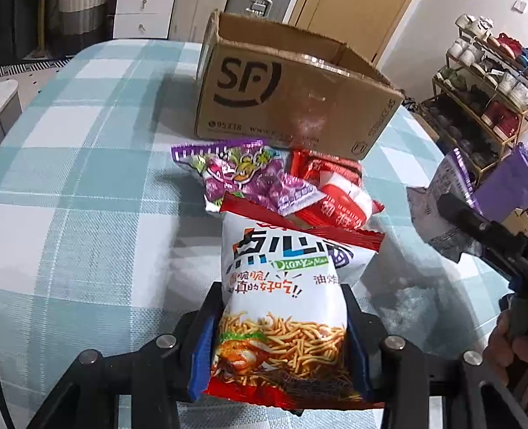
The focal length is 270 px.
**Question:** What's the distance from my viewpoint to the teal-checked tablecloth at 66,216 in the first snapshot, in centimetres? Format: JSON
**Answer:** {"answer_cm": 17.9}

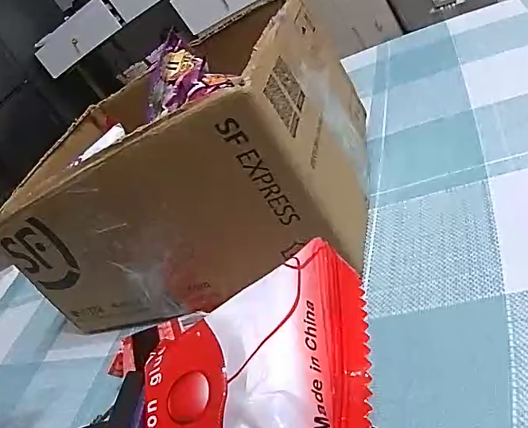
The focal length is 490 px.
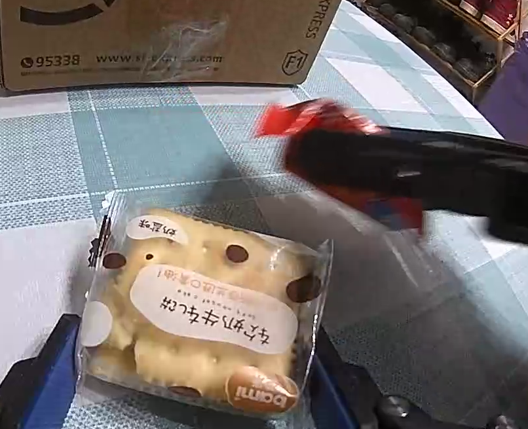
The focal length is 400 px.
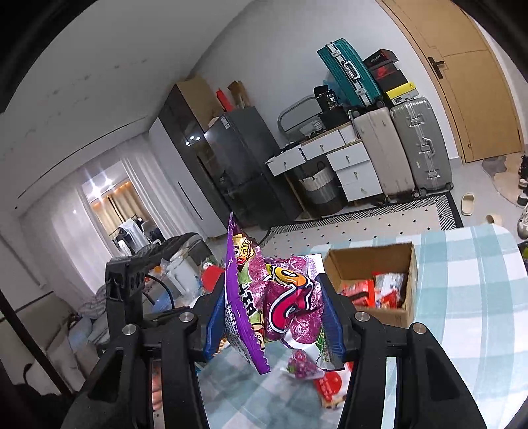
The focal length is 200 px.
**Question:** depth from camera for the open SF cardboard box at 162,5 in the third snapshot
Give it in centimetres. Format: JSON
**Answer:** {"answer_cm": 17.1}

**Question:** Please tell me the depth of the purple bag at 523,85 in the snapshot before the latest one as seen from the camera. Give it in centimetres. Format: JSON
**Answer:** {"answer_cm": 138.0}

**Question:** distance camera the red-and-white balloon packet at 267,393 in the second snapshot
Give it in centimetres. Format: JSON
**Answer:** {"answer_cm": 8.6}

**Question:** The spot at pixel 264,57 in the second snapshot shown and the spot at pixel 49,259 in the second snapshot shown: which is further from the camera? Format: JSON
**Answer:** {"answer": "spot at pixel 49,259 in the second snapshot shown"}

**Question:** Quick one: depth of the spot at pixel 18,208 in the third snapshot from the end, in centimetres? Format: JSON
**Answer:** {"answer_cm": 24.0}

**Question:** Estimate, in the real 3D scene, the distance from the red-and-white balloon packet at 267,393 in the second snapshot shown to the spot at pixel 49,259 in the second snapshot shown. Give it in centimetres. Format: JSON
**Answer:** {"answer_cm": 21.7}

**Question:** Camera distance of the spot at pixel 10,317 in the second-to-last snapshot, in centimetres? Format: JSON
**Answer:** {"answer_cm": 11.3}

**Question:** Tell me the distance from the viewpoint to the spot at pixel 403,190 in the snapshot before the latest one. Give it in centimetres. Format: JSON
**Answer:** {"answer_cm": 11.3}

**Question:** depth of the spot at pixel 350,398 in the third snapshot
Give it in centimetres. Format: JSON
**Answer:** {"answer_cm": 8.2}

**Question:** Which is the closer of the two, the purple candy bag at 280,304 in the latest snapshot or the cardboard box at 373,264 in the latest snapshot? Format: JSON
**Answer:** {"answer": "purple candy bag"}

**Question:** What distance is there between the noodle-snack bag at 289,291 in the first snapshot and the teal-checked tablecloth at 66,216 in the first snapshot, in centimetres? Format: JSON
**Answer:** {"answer_cm": 19.1}

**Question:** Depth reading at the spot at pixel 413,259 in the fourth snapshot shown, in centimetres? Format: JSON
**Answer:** {"answer_cm": 29.9}

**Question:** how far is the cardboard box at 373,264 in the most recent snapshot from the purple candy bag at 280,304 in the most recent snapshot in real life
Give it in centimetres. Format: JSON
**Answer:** {"answer_cm": 38.9}

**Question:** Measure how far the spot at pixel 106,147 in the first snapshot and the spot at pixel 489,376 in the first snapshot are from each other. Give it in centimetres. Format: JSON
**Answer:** {"answer_cm": 31.1}

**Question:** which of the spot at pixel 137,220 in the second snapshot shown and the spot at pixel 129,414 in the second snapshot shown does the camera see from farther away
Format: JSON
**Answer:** {"answer": "spot at pixel 137,220 in the second snapshot shown"}

